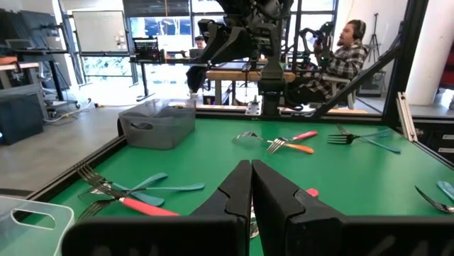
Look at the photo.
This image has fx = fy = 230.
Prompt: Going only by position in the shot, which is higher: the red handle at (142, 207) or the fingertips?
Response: the fingertips

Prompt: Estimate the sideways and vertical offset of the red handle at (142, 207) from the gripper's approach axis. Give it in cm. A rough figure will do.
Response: left by 14 / down by 17

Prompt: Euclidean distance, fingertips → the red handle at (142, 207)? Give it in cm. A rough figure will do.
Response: 28

